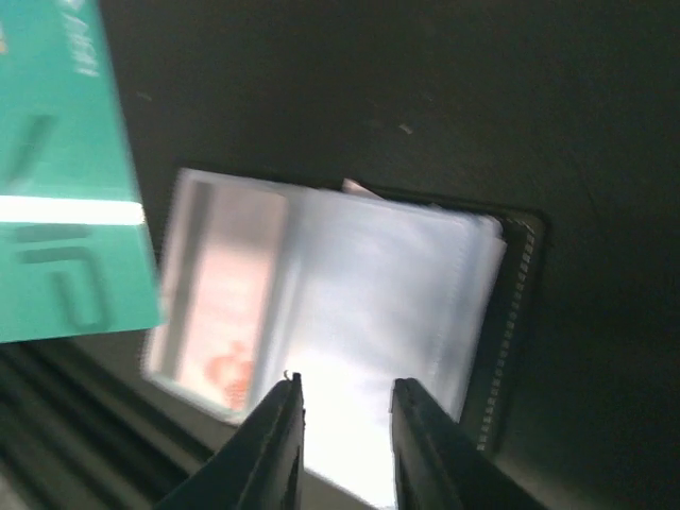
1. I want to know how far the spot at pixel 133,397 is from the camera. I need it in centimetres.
roughly 19.9 centimetres
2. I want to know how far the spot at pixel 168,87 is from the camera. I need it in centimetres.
roughly 20.1 centimetres
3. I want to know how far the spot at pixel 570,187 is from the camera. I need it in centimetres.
roughly 12.1 centimetres
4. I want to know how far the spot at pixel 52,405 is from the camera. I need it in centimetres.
roughly 22.6 centimetres
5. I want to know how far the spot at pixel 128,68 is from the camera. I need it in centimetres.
roughly 21.6 centimetres
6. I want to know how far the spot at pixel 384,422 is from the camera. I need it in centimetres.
roughly 13.7 centimetres
